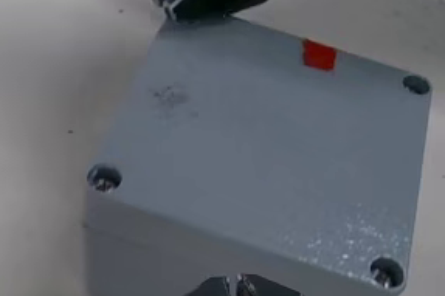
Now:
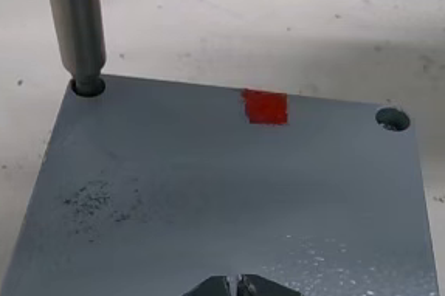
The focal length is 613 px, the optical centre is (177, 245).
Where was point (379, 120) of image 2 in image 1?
[405, 83]
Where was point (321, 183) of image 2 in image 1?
[349, 115]
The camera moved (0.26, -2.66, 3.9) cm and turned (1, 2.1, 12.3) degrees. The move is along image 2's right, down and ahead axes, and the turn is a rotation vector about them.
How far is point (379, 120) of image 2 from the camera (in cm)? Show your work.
Same point in image 1: (405, 83)
Lens distortion: small
Without the rotation = (405, 83) rotated by (-1, -2.1, -12.3) degrees = (341, 55)
Parallax in y = 55 - 120 = -65 px
Pixels from centre = 55 - 245 = -190 px
Depth = (focal length * move down - pixels from centre * move ahead) / parallax = (613 * (-2.66) - (-190) * 3.9) / (-65) = (-1630.58 - (-741)) / (-65) = -889.58 / (-65) = 13.7 cm
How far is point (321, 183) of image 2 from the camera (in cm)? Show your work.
Same point in image 1: (349, 115)
Lens distortion: small
Without the rotation = (349, 115) rotated by (-1, -2.1, -12.3) degrees = (295, 96)
Parallax in y = 96 - 183 = -87 px
Pixels from centre = 96 - 245 = -149 px
Depth = (focal length * move down - pixels from centre * move ahead) / parallax = (613 * (-2.66) - (-149) * 3.9) / (-87) = (-1630.58 - (-581.1)) / (-87) = -1049.48 / (-87) = 12.1 cm
